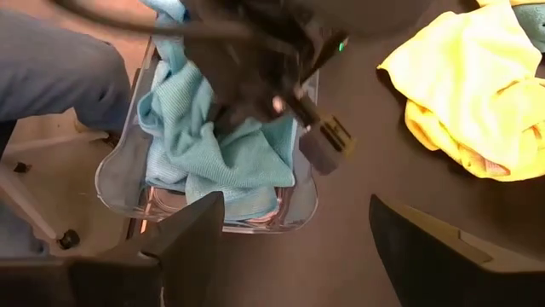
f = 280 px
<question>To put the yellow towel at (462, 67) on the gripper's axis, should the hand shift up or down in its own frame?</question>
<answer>up</answer>
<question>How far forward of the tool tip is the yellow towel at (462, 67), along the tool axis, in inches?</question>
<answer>11.1 inches</answer>
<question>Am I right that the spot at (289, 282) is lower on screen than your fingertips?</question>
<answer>yes</answer>
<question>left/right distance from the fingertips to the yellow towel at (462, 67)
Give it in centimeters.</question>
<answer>23.5 centimeters to the right</answer>
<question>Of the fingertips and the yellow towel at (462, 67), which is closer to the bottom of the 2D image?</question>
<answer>the fingertips</answer>
